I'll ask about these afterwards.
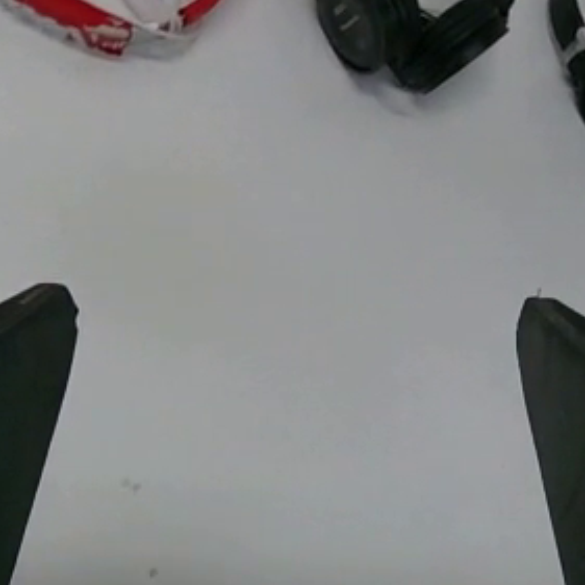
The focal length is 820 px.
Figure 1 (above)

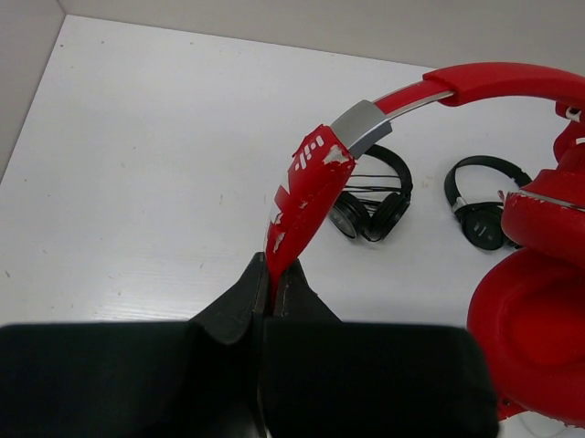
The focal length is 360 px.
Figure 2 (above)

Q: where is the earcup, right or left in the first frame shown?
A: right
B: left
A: A
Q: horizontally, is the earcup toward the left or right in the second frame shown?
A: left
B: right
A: B
